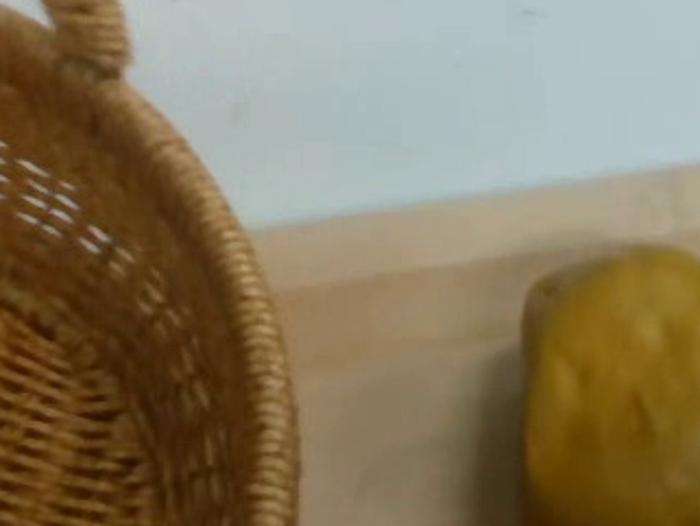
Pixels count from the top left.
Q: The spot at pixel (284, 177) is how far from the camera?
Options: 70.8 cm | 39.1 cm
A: 39.1 cm
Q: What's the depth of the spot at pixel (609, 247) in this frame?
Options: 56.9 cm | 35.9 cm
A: 35.9 cm
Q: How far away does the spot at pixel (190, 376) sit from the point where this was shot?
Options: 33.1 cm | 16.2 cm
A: 33.1 cm
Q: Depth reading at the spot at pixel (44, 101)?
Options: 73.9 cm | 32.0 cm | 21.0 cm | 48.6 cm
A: 32.0 cm
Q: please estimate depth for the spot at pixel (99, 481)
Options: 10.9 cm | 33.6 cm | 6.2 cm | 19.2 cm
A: 33.6 cm
